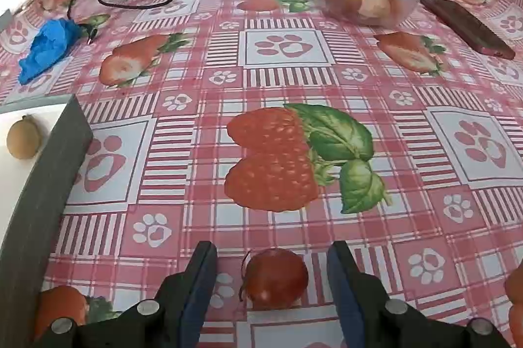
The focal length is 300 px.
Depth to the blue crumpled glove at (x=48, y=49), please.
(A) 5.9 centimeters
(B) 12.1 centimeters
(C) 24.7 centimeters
C
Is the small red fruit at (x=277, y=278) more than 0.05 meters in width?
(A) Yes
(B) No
B
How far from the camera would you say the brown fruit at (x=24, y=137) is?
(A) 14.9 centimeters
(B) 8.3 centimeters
A
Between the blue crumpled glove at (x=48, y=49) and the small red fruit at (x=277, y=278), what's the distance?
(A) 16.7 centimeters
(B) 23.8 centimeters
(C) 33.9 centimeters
C
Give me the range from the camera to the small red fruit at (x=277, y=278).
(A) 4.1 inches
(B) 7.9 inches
A
